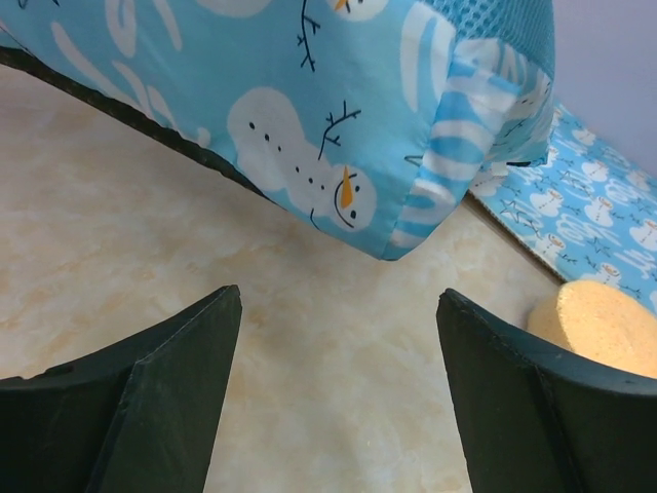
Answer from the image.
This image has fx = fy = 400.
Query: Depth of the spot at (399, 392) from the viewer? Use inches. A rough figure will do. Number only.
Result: 10
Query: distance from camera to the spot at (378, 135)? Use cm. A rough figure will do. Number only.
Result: 11
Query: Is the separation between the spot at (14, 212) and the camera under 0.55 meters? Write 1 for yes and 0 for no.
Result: 1
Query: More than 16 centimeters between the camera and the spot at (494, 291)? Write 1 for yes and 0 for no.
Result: 1
